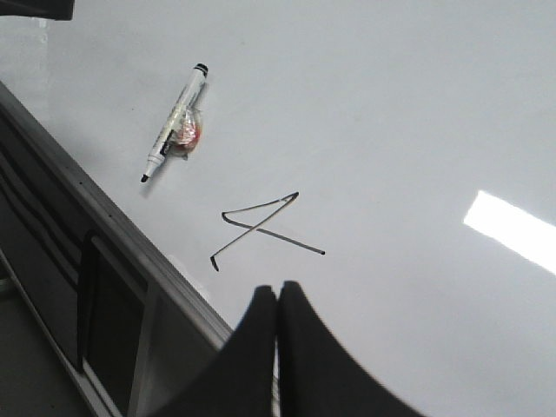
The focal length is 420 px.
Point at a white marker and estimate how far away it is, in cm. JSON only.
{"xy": [195, 82], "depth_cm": 44.3}
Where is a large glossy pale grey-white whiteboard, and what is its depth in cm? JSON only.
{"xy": [387, 110], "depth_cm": 38.1}
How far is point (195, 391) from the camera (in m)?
0.067
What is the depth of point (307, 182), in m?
0.373
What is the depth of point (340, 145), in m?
0.380
